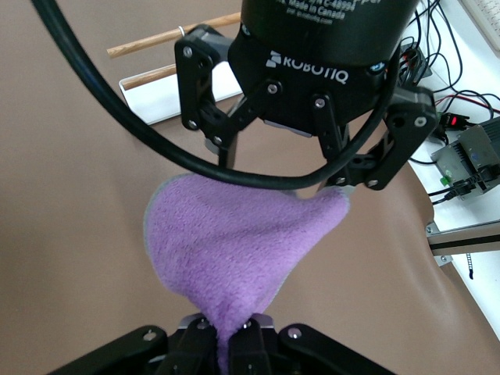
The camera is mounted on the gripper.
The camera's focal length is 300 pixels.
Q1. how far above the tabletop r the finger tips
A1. The drop is 35.5 centimetres.

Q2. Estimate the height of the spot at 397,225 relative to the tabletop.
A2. It's 0.0 centimetres up.

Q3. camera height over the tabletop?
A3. The camera is at 52.9 centimetres.

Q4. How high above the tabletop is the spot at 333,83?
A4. It's 42.2 centimetres up.

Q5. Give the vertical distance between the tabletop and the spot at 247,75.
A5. It's 40.7 centimetres up.

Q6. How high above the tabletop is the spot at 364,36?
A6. Its height is 44.6 centimetres.

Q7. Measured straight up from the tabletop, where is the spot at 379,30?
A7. It's 44.9 centimetres up.

